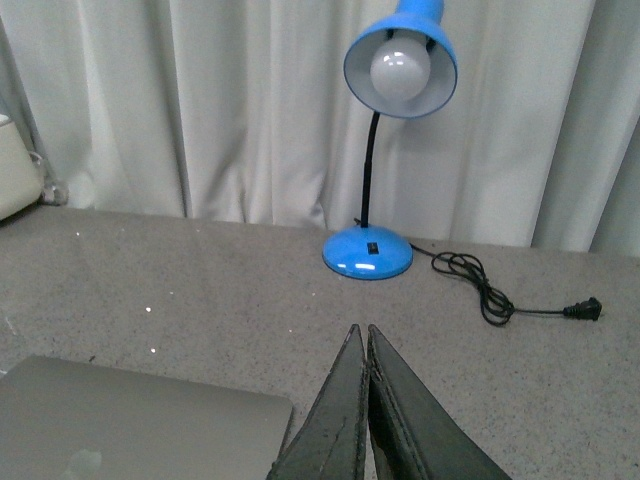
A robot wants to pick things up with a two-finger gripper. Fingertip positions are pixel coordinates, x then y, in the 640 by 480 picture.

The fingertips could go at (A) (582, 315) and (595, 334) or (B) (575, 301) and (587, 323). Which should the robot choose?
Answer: B

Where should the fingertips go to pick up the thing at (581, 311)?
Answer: [[574, 301], [589, 324]]

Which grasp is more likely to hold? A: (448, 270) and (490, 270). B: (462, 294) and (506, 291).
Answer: B

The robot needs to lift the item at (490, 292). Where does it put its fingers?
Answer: [[464, 299], [505, 290]]

